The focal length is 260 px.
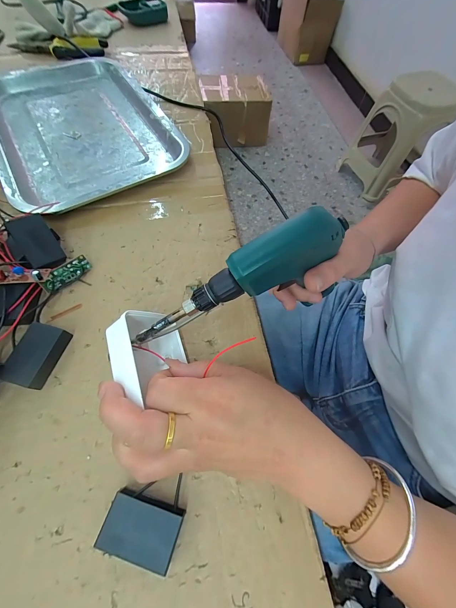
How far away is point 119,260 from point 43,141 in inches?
9.05

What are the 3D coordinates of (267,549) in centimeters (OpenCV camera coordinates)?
(2.8, 16.2, 18.9)

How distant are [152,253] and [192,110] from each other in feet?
0.868

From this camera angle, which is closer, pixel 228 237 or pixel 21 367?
pixel 21 367

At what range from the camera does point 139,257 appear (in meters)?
0.277

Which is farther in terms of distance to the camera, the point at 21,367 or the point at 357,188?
the point at 357,188

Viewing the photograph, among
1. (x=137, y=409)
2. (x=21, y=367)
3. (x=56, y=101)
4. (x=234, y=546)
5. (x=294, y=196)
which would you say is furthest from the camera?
(x=294, y=196)

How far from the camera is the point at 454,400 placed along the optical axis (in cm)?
18.1

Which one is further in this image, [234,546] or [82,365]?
[82,365]

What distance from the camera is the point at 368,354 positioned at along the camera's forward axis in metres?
0.314

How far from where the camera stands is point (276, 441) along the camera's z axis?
0.170 metres

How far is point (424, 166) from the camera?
0.987 ft

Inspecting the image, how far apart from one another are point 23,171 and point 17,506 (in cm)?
34.1

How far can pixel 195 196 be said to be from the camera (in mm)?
311

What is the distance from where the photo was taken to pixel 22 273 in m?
0.239

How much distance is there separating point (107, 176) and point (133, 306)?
183mm

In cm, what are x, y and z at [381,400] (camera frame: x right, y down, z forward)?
(18.0, 10.9, 30.3)

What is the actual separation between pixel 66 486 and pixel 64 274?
0.560ft

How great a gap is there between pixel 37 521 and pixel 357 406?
30.6 cm

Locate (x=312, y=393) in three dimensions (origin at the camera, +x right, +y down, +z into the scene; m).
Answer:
(0.133, 0.136, 0.413)

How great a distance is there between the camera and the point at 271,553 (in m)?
0.189

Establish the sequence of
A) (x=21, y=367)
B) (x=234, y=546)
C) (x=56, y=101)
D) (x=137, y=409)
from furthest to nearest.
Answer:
1. (x=56, y=101)
2. (x=21, y=367)
3. (x=234, y=546)
4. (x=137, y=409)

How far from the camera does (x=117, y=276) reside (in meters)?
0.267
